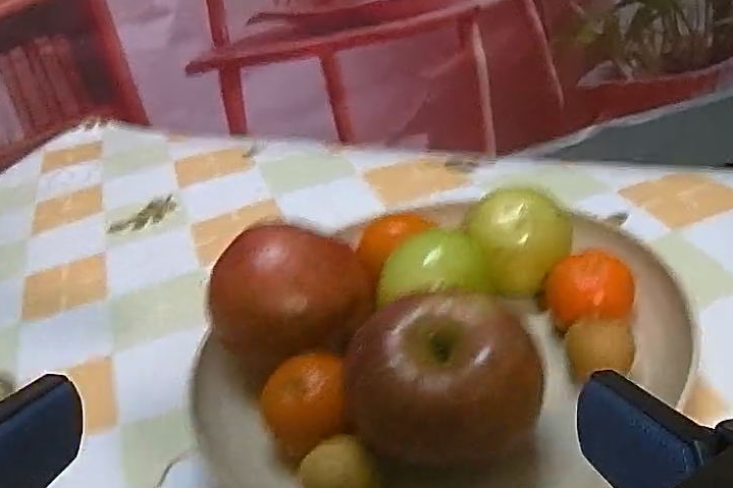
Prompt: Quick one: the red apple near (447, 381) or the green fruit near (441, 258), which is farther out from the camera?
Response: The green fruit.

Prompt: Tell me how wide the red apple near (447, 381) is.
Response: 6.2 cm.

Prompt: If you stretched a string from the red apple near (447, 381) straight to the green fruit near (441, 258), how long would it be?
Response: 7.7 cm.

